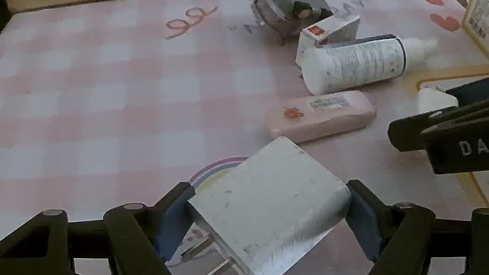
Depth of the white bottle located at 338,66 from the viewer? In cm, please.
23.8 centimeters
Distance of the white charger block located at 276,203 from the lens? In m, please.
0.128 meters
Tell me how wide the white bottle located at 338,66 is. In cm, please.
3.1 centimeters
